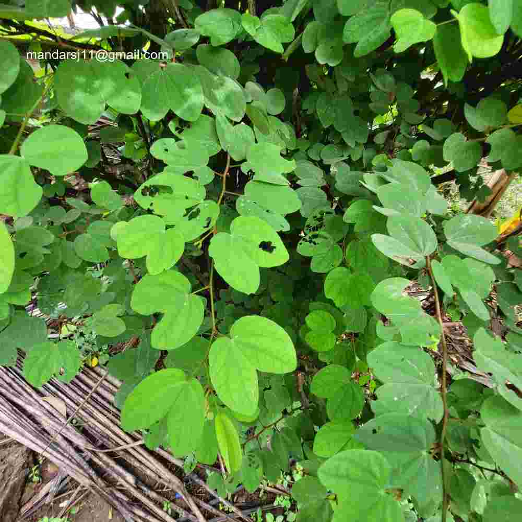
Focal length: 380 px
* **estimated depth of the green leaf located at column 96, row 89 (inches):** 12.3
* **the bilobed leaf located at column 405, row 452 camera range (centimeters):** 24.1
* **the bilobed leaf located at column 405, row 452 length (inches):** 2.5
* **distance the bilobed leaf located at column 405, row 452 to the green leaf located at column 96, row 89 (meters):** 0.354
